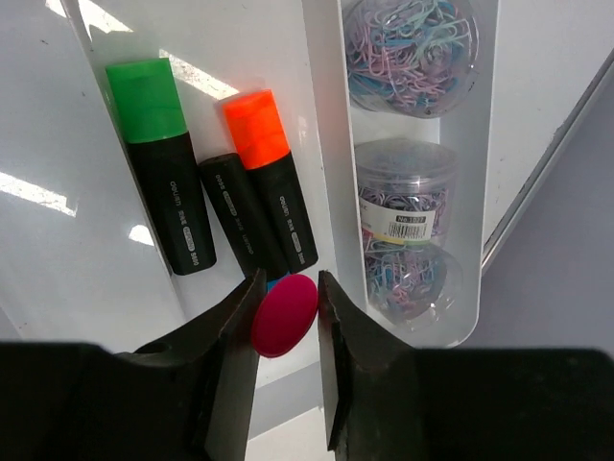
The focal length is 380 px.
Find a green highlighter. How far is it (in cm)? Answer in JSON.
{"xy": [148, 106], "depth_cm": 15.8}
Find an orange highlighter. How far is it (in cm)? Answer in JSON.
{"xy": [252, 115], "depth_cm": 18.0}
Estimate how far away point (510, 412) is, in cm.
3.0
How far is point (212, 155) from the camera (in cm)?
19.4
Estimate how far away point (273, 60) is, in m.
0.188
